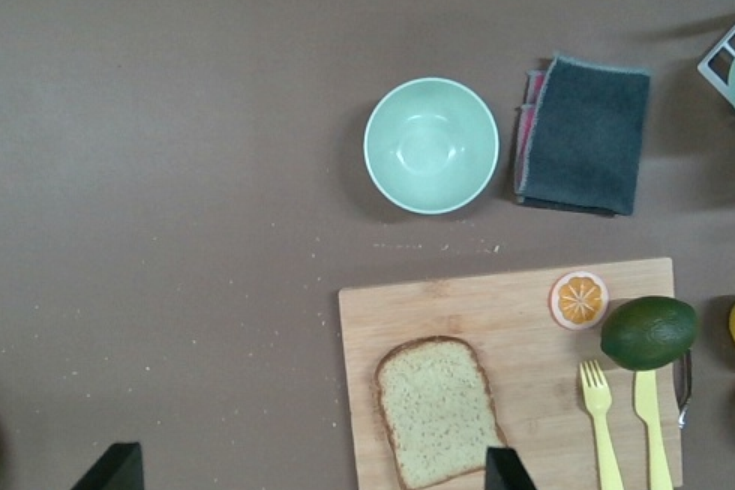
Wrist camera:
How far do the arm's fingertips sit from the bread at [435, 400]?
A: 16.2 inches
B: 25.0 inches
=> A
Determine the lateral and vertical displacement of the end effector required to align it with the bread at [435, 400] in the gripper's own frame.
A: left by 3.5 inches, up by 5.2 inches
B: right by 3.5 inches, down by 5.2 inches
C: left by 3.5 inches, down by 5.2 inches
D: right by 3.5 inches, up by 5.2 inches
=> B
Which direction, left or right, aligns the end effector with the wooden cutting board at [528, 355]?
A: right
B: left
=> A
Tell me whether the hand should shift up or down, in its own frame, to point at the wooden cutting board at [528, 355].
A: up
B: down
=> B
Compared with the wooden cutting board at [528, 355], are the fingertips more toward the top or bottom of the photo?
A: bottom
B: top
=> A
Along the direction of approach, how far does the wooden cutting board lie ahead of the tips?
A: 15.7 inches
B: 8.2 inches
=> A
